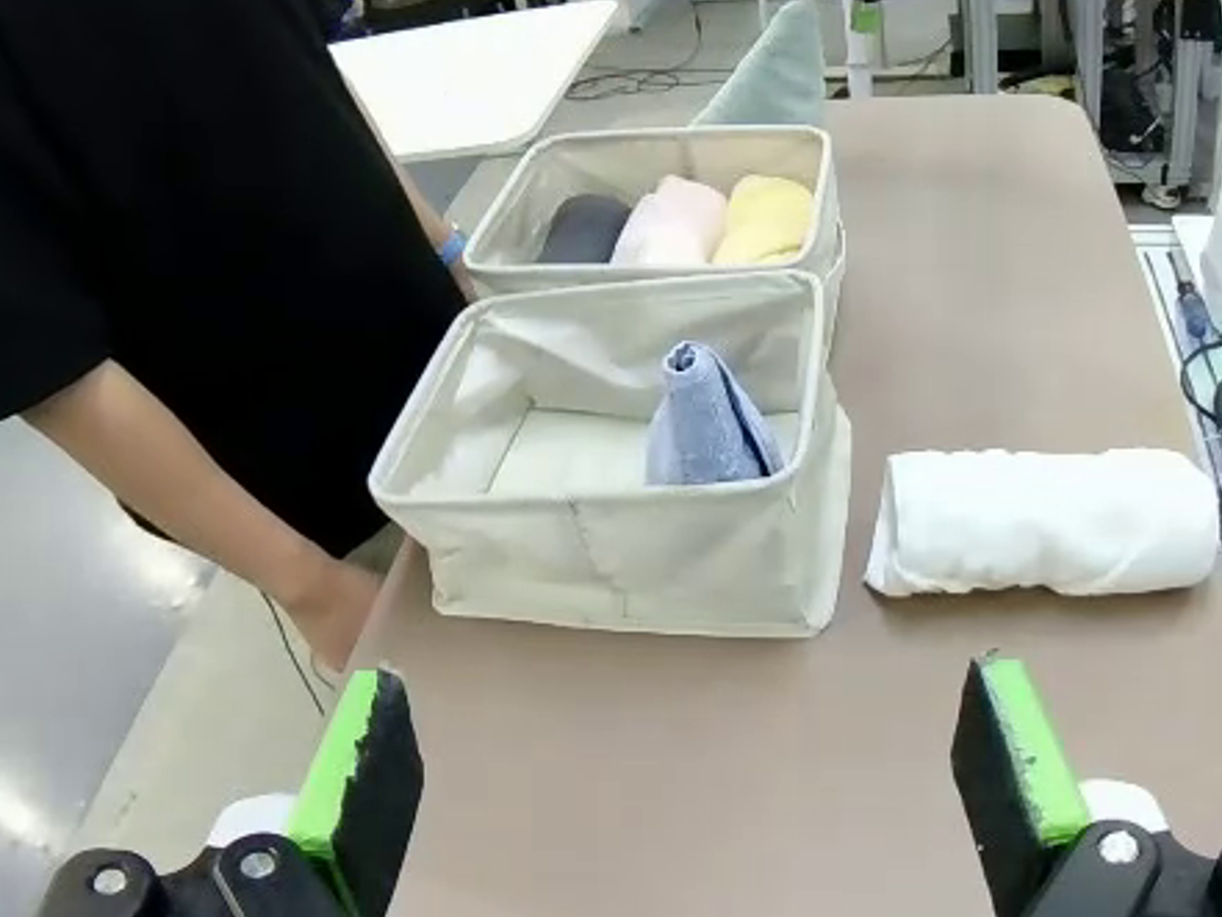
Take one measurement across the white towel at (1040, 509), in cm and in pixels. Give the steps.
Real size ≈ 8.1 cm
Edges: (1040, 456), (1042, 587)
Apparent size = √((1042 − 1040)² + (587 − 456)²) = 131 px
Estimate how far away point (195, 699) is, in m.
1.480
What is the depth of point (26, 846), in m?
1.552
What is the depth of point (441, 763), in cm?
59.1
